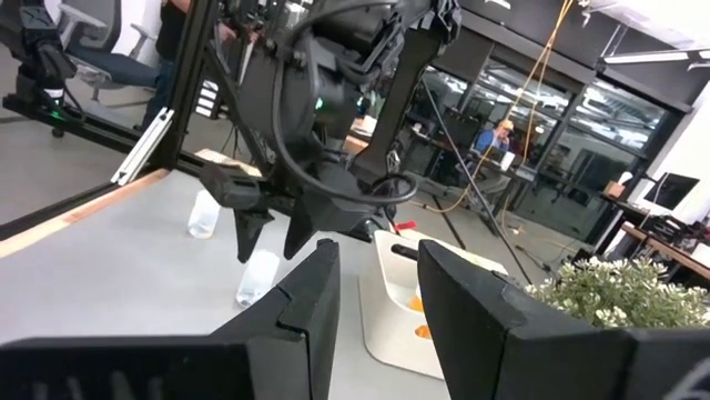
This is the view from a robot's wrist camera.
how much deeper in the frame is the point at (208, 23) than the point at (574, 277) 158 mm
Which has more distance from the camera: the point at (473, 362) or the point at (485, 53)? the point at (485, 53)
From this vantage point, how far off is the point at (695, 276)? 2882 mm
The point at (501, 289) closer than 30 mm to the lens? True or false? false
Depth reading at the point at (672, 208)? 3321 mm
